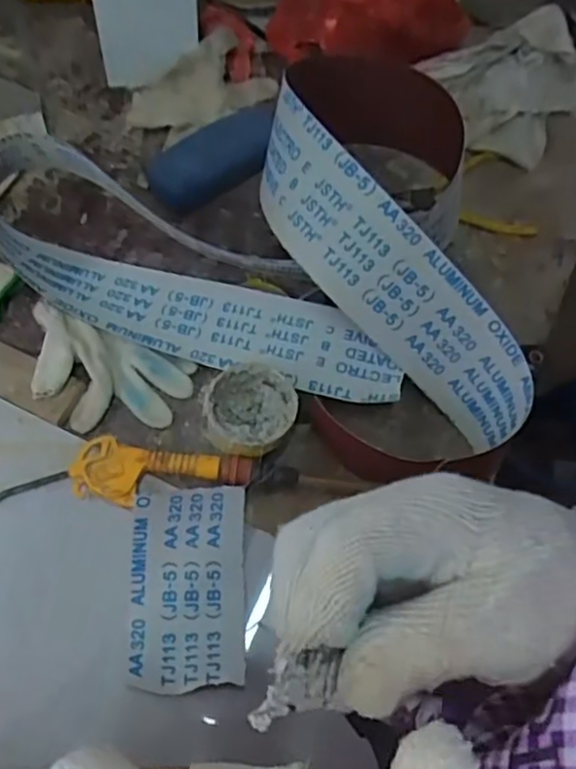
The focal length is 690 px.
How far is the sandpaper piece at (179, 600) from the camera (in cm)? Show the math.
Edges: (186, 487), (186, 694)
Actual size ≈ 16.7 cm
Size in the image = 694 - 487 = 207 px
Depth = focal length * actual size / size in the image = 690 * 16.7 / 207 = 55.7 cm
